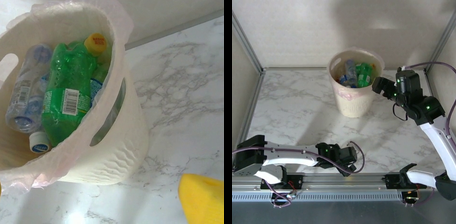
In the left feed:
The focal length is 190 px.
Still short of the bin at pixel (117, 151) after the jaws advance 0.09 m straight ahead? Yep
Which direction and how far sideways to align the fingertips with the bin at pixel (117, 151)? Roughly 0.040 m right.
